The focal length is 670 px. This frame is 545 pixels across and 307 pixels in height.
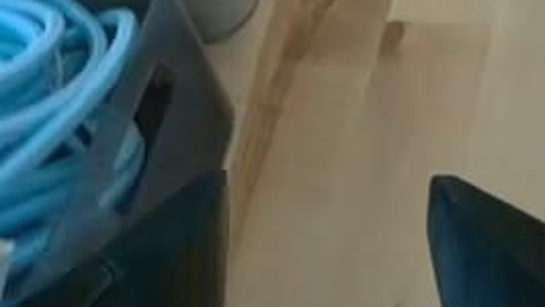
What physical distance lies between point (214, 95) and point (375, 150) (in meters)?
0.071

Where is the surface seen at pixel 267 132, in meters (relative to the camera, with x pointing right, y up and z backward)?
(-0.002, 0.009, -0.273)

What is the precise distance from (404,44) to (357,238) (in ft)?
0.278

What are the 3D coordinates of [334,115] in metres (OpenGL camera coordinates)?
(0.025, 0.015, -0.265)

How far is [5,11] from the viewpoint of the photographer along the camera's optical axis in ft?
0.768

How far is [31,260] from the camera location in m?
0.188

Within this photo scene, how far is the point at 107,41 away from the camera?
0.706ft

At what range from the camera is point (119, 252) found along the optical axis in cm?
7.8

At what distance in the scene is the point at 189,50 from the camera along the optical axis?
0.832 feet

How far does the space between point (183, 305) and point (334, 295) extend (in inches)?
6.20

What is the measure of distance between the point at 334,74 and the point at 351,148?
0.036 metres

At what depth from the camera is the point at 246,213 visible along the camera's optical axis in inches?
10.12

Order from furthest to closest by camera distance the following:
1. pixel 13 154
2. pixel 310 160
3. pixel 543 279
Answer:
1. pixel 310 160
2. pixel 13 154
3. pixel 543 279

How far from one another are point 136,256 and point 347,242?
0.167 m

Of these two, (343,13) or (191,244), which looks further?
(343,13)

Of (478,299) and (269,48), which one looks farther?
(269,48)

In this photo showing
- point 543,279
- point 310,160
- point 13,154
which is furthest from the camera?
point 310,160

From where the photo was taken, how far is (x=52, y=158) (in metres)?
0.196

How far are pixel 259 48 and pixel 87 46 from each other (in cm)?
9.8

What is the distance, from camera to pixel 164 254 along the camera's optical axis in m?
0.077

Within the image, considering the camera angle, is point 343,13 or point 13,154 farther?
point 343,13

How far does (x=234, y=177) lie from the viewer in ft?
0.878

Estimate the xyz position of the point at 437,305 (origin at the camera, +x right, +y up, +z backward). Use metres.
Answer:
(0.052, -0.048, -0.216)
